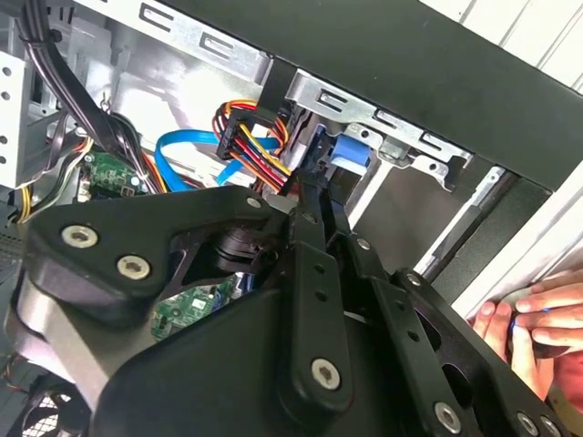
- how far away is the blue carrier @ column 347, row 152 from the camera in this shot
- Around 161 mm
- Depth ordering question: the point at column 222, row 32 in front of the point at column 441, row 177 relative to the camera? Reply YES or NO.
- YES
- From this vantage point, how far off is the point at column 357, row 241?
- Around 129 mm
- Please report the distance between the lens and the point at column 185, row 366.
- Around 60 mm
